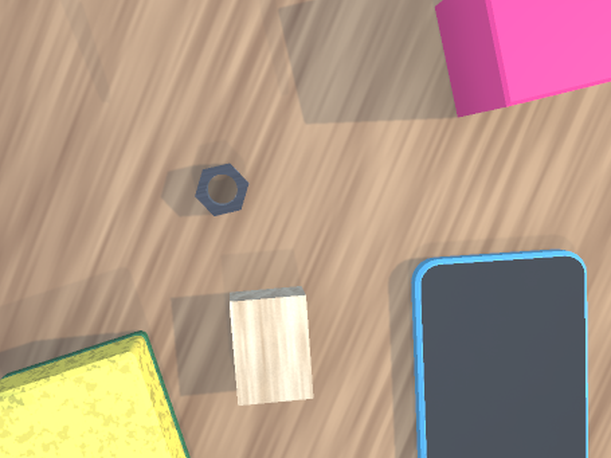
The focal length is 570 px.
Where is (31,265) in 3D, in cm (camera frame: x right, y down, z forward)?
(-11.4, 1.5, 22.9)

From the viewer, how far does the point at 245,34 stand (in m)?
0.229

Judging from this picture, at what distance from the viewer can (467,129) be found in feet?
0.801

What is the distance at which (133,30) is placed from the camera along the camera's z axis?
224 mm

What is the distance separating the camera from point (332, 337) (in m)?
0.248

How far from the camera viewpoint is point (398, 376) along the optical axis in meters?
0.253

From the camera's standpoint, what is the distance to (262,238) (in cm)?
23.9

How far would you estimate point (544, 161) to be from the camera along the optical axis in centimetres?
25.0

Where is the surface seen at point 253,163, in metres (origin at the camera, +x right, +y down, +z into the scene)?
(-0.022, -0.028, 0.235)

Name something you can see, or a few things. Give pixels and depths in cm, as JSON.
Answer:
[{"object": "phone", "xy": [504, 390], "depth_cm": 25.0}, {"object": "sponge", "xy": [89, 434], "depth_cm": 20.9}, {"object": "nut", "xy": [206, 196], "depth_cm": 22.4}, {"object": "block", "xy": [271, 345], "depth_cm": 22.7}]

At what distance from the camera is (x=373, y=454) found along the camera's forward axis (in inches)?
10.07
